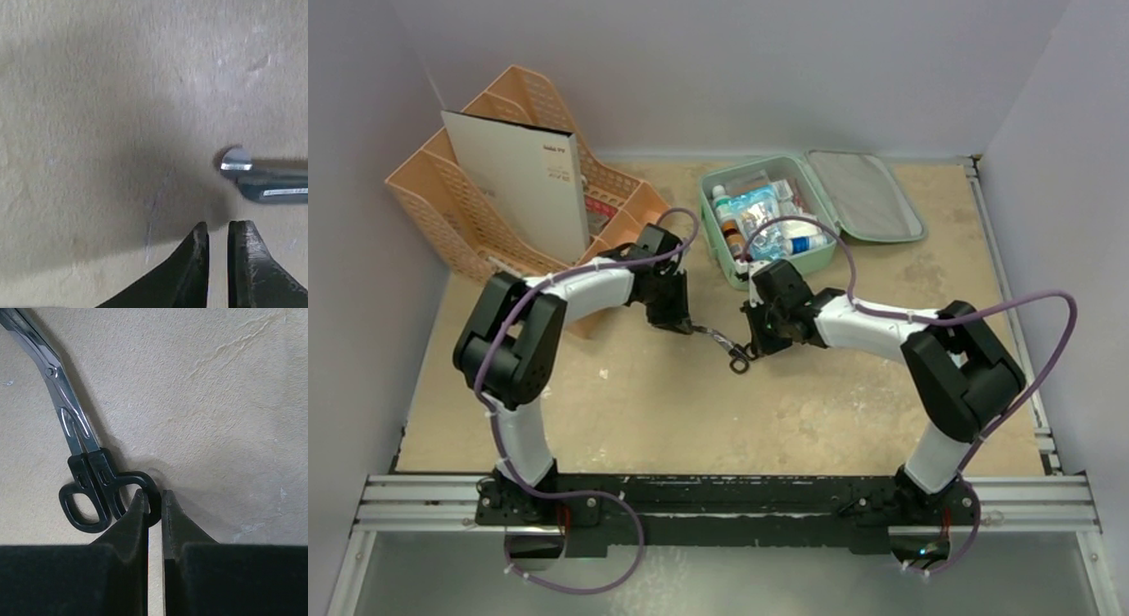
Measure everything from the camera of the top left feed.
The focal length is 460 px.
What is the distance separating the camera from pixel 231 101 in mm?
131

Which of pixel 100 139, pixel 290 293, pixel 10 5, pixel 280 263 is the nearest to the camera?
pixel 290 293

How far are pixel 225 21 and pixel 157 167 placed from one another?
0.151 feet

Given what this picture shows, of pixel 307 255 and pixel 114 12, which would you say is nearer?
pixel 114 12

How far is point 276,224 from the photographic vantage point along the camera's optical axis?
160 mm

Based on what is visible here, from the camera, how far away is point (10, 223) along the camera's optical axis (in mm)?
136

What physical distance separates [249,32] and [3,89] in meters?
0.063

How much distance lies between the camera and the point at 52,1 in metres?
0.108

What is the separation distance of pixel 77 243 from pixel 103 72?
0.179 feet

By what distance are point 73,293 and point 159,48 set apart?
8.5 centimetres

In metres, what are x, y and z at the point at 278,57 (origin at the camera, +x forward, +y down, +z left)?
(0.127, -0.028, -0.036)

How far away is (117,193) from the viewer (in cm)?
13.9

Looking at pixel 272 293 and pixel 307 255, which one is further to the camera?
pixel 307 255

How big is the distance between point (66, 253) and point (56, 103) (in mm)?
49

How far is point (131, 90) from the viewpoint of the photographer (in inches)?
4.84

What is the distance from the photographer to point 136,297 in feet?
0.292

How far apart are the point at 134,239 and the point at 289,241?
5.9cm

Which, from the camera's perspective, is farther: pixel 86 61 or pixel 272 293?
pixel 86 61

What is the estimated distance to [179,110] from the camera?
0.422 ft

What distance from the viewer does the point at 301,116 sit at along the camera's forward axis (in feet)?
0.455

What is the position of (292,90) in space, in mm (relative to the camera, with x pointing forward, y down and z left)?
(133, -19, -42)

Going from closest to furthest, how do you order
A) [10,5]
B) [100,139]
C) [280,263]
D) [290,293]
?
1. [290,293]
2. [10,5]
3. [100,139]
4. [280,263]

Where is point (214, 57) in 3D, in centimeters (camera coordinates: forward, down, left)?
(12.3, -2.6, -1.6)
